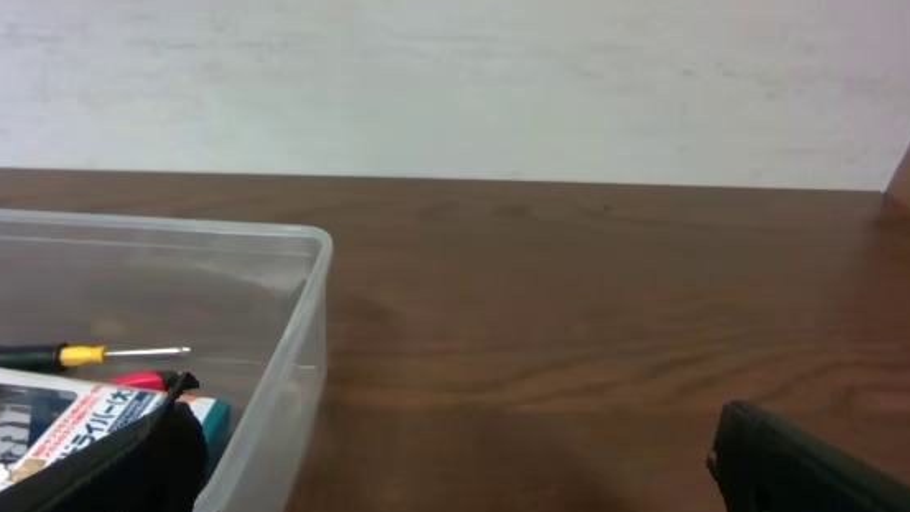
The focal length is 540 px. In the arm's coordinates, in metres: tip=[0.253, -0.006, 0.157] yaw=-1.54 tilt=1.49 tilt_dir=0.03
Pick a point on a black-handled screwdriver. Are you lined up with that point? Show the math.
Black-handled screwdriver: at (43, 358)
Where the gripper would land if lowered straight down: below the picture
Error right in the picture ≈ -0.242 m
Error up in the picture ≈ 0.177 m
Picture right, in the arm's axes = (cos(yaw), sin(yaw)) = (cos(-1.54), sin(-1.54)) = (0.031, -1.000)
Picture up, in the arm's axes = (-sin(yaw), cos(yaw)) = (1.000, 0.031)
Move = error right · picture right + error up · picture up = -0.242 · (0.031, -1.000) + 0.177 · (1.000, 0.031) = (0.169, 0.247) m
New position = tip + move = (0.253, -0.006) + (0.169, 0.247) = (0.422, 0.241) m
Distance to move = √(0.169² + 0.247²) = 0.299 m
Lined up (within 0.02 m)? 0.299 ≥ 0.02, so no
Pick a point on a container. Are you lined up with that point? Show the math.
Container: at (48, 277)
Where the gripper would land if lowered straight down: below the picture
Error right in the picture ≈ -0.239 m
Error up in the picture ≈ 0.198 m
Picture right, in the arm's axes = (cos(yaw), sin(yaw)) = (cos(-1.54), sin(-1.54)) = (0.031, -1.000)
Picture up, in the arm's axes = (-sin(yaw), cos(yaw)) = (1.000, 0.031)
Move = error right · picture right + error up · picture up = -0.239 · (0.031, -1.000) + 0.198 · (1.000, 0.031) = (0.191, 0.245) m
New position = tip + move = (0.253, -0.006) + (0.191, 0.245) = (0.444, 0.239) m
Distance to move = √(0.191² + 0.245²) = 0.311 m
Lined up (within 0.02 m)? 0.311 ≥ 0.02, so no
